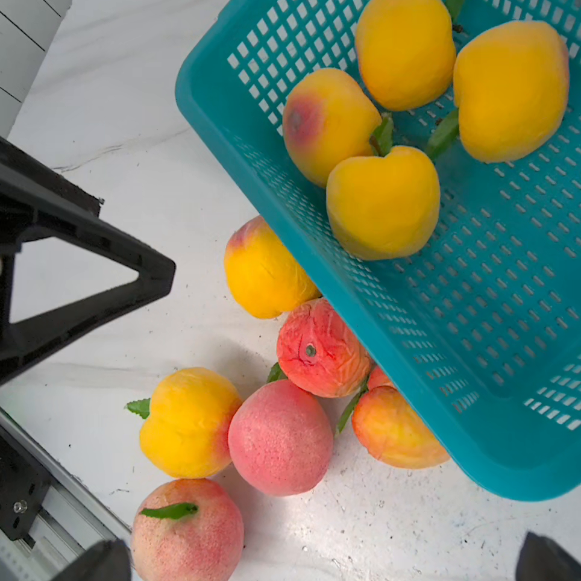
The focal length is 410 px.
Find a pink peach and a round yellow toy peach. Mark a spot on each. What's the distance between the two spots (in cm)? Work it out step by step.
Pink peach: pixel (281, 436), depth ≈ 26.5 cm
Round yellow toy peach: pixel (332, 117), depth ≈ 29.1 cm
Gap across the image ≈ 21.0 cm
Depth gap = 29.1 − 26.5 = 2.6 cm
Total distance = √(gap across the image² + depth gap²) = √(21.0² + 2.6²) = 21.2 cm
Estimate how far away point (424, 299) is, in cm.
31.4
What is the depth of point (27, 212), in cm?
11.8
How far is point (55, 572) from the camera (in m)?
0.384
